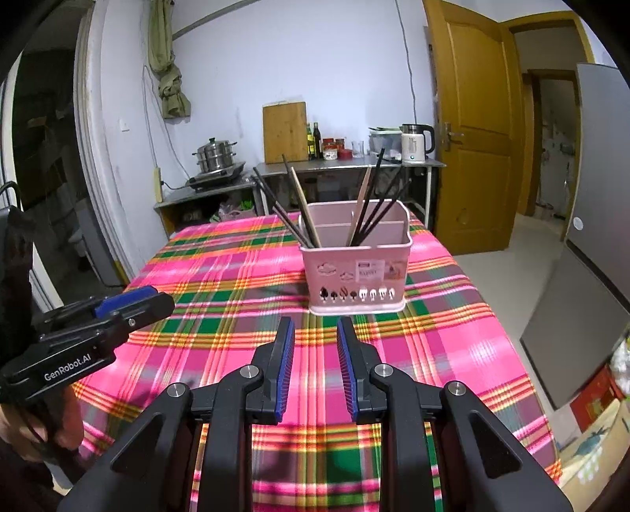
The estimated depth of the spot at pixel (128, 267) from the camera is 1.20m.
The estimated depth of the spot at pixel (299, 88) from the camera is 1.39m.
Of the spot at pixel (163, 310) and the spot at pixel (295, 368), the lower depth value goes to the spot at pixel (163, 310).
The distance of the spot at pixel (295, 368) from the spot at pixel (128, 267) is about 1.48m.
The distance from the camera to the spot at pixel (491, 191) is 1.38m.
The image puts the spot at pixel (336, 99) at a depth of 1.43m.
